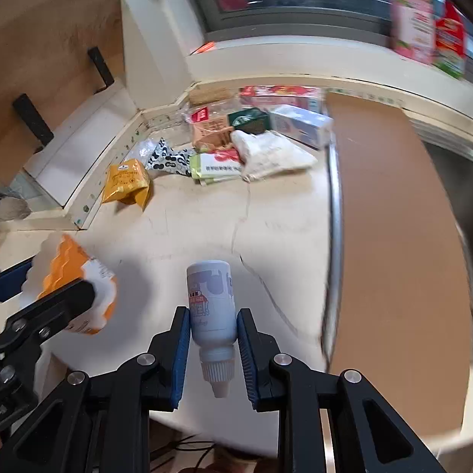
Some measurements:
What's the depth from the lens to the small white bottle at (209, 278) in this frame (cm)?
11.4 cm
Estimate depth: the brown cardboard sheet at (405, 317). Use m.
0.146 m
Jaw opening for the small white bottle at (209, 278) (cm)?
2.2 cm
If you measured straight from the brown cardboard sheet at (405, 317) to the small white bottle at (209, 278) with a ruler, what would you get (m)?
0.180 m
